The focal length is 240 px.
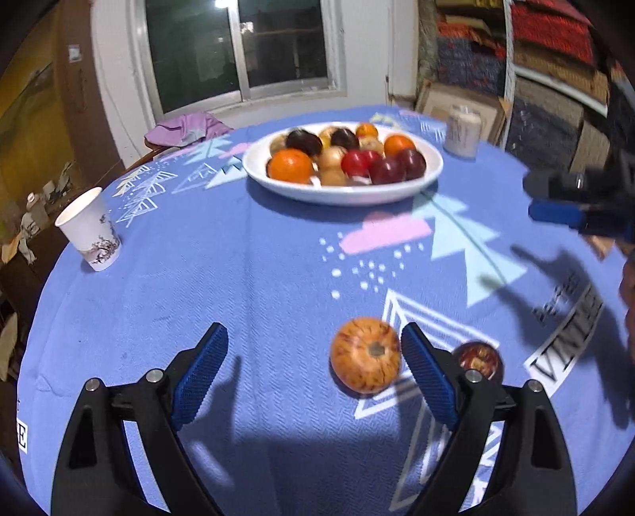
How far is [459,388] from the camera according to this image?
6.1 cm

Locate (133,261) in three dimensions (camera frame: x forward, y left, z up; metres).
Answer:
(0.218, 0.200, 0.000)

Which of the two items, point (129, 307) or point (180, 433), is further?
point (129, 307)

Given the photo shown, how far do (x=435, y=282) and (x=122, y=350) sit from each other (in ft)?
0.83

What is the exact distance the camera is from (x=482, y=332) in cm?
13.4

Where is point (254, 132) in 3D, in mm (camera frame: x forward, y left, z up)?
(478, 132, 287)

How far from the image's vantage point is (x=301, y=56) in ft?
3.56

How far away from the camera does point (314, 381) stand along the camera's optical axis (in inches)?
5.07

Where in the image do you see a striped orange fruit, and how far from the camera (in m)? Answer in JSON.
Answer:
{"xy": [365, 359], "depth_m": 0.109}

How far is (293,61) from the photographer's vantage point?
1098 mm

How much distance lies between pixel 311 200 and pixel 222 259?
99 mm

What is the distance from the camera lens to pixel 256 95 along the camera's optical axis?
3.842ft

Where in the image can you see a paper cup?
(89,230)

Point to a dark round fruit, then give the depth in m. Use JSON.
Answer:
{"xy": [478, 359], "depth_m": 0.103}

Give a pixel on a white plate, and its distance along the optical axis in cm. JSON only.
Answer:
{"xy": [433, 175], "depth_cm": 21.9}

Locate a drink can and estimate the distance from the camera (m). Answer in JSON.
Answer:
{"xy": [462, 131], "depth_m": 0.310}

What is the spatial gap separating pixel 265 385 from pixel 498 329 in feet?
0.53

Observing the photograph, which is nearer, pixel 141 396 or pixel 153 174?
pixel 141 396

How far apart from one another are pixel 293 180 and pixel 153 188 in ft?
0.97

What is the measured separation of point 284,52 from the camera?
103.9 centimetres

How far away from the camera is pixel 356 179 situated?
240 millimetres

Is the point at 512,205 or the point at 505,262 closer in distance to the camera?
the point at 505,262
